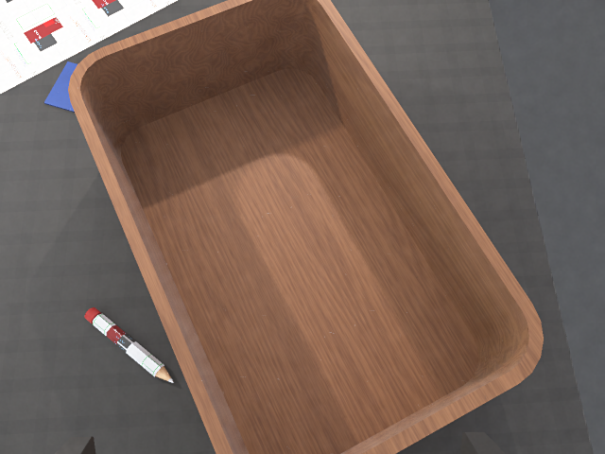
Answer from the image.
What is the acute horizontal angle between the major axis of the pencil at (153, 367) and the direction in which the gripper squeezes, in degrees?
38
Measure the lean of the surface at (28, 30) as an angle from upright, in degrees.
90
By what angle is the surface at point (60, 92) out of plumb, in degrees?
90
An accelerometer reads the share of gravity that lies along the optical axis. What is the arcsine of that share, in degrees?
69
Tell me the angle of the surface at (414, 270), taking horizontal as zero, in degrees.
0
